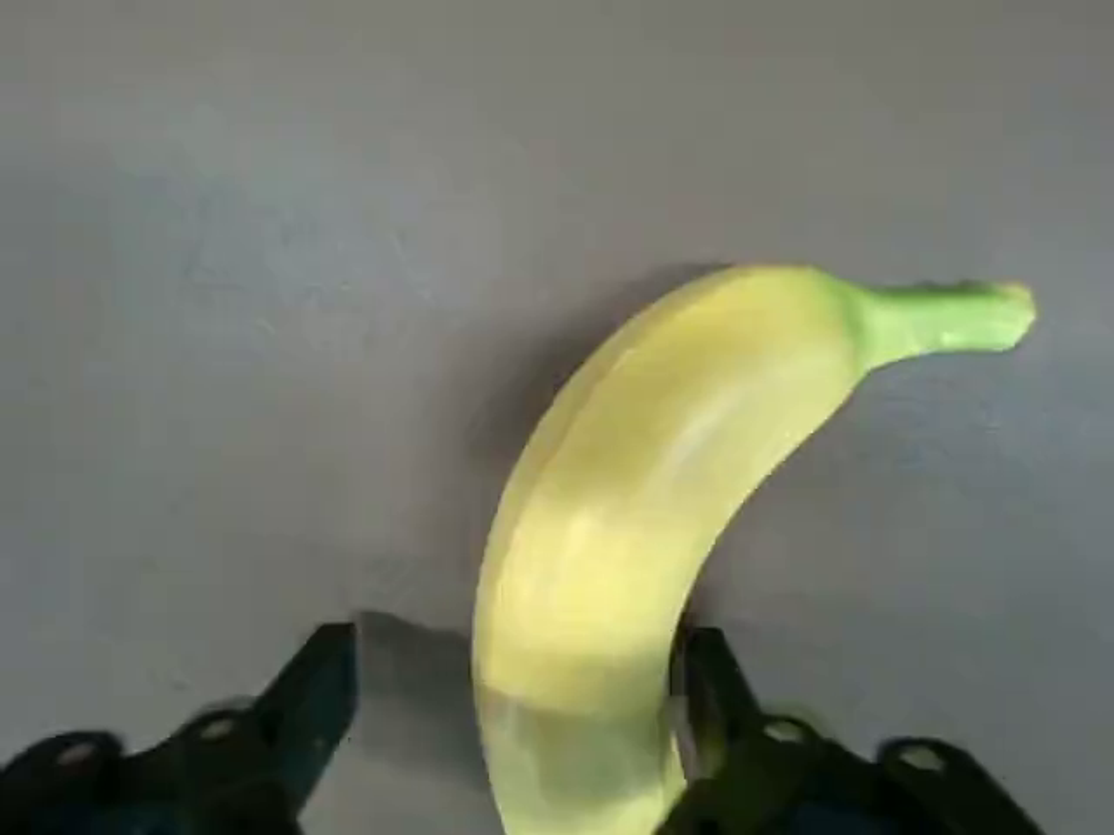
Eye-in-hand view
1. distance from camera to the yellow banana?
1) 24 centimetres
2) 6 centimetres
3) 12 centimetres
3
